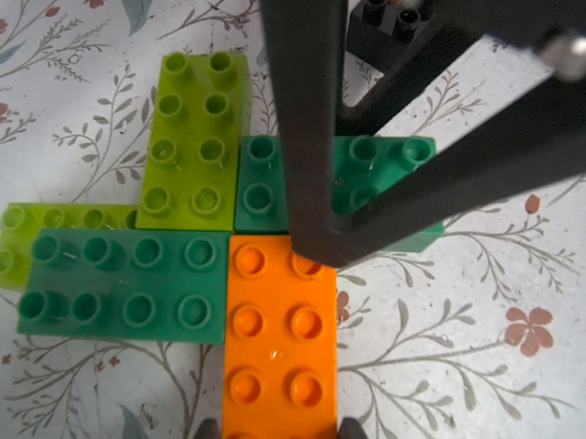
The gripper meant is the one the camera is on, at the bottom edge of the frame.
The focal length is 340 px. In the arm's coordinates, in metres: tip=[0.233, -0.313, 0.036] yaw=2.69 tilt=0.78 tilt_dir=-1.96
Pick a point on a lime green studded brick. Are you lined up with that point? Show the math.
Lime green studded brick: pixel (201, 125)
Going straight down, the gripper lands at: (285, 435)
Offset right in the image ≈ -0.025 m
Offset up in the image ≈ 0.086 m
Image right, in the arm's axes = (cos(yaw), sin(yaw)) = (cos(2.69), sin(2.69)) = (-0.900, 0.436)
Image up, in the arm's axes = (-sin(yaw), cos(yaw)) = (-0.436, -0.900)
Move = offset right · image right + offset up · image up = -0.025 · (-0.900, 0.436) + 0.086 · (-0.436, -0.900) = (-0.015, -0.088) m
New position = tip + move = (0.233, -0.313) + (-0.015, -0.088) = (0.218, -0.401) m
Length of the move = √((-0.015)² + (-0.088)²) = 0.089 m
Lined up (within 0.02 m)? 0.089 ≥ 0.02, so no
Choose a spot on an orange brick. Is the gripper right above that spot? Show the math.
Orange brick: pixel (279, 371)
Going straight down, the gripper lands at: (285, 435)
Offset right in the image ≈ 0.000 m
Offset up in the image ≈ 0.017 m
Image right, in the arm's axes = (cos(yaw), sin(yaw)) = (cos(2.69), sin(2.69)) = (-0.900, 0.436)
Image up, in the arm's axes = (-sin(yaw), cos(yaw)) = (-0.436, -0.900)
Move = offset right · image right + offset up · image up = 0.000 · (-0.900, 0.436) + 0.017 · (-0.436, -0.900) = (-0.007, -0.015) m
New position = tip + move = (0.233, -0.313) + (-0.007, -0.015) = (0.226, -0.328) m
Length of the move = √((-0.007)² + (-0.015)²) = 0.017 m
Lined up (within 0.02 m)? 0.017 < 0.02, so yes
